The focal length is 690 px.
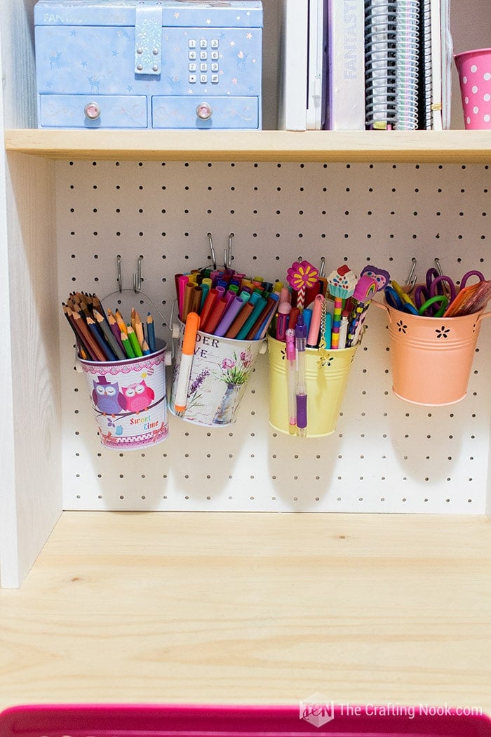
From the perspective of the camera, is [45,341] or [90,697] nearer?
[90,697]

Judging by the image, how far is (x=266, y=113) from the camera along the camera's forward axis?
0.96m

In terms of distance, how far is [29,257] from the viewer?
87cm

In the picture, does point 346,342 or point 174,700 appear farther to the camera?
point 346,342

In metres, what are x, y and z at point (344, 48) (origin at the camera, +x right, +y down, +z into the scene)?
(0.11, -0.36, 0.77)

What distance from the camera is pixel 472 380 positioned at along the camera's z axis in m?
1.04

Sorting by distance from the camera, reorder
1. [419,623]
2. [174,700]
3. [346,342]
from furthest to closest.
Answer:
[346,342], [419,623], [174,700]

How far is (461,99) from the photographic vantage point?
0.94m

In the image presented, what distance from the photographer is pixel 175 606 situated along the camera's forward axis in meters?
0.82

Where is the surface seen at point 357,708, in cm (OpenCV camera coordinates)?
(11, 32, 65)

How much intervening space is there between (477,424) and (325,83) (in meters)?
0.56

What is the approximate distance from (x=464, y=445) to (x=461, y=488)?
69 mm

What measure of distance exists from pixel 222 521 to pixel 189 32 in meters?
0.66

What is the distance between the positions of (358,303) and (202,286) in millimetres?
209

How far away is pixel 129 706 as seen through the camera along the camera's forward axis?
0.65 metres

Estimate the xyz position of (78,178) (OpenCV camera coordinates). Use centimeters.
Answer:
(-24, -27, 98)

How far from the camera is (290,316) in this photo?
0.92 meters

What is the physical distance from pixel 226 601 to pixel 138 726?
0.66ft

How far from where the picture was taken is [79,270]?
101 centimetres

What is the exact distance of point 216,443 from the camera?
3.47 feet

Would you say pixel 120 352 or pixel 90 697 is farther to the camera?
pixel 120 352

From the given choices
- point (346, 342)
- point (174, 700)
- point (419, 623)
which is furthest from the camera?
point (346, 342)

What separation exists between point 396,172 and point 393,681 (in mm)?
662
